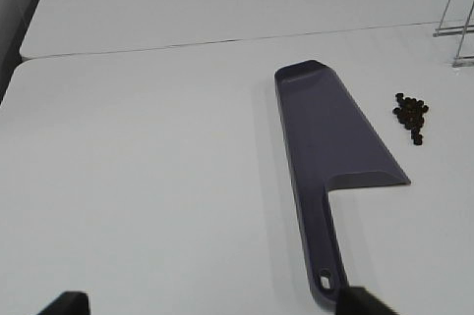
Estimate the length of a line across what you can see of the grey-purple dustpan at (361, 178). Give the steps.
Actual size ≈ 11.2 cm
Edge pixels: (293, 190), (403, 171)
Size in the image = sqrt((403 - 293)^2 + (190 - 171)^2) = 112 px
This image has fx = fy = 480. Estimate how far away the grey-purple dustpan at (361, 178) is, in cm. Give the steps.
Distance from the camera = focal length * actual size / size in the image = 480 * 11.2 / 112 = 48.0 cm
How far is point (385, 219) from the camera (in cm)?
44.9
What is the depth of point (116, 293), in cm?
41.3
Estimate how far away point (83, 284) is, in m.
0.42
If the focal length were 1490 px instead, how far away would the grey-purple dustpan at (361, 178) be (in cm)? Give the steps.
Distance from the camera = focal length * actual size / size in the image = 1490 * 11.2 / 112 = 149.0 cm
